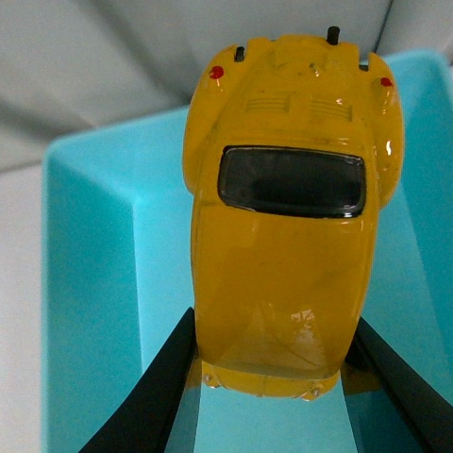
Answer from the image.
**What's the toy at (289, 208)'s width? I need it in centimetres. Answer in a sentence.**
A grasp on the toy at (289, 208) requires a jaw opening of about 3.4 cm.

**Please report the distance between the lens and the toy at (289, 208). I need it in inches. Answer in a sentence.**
The distance from the camera to the toy at (289, 208) is 2.7 in.

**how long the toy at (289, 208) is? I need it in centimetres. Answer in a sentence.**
The longest visible dimension of the toy at (289, 208) is 7.8 cm.

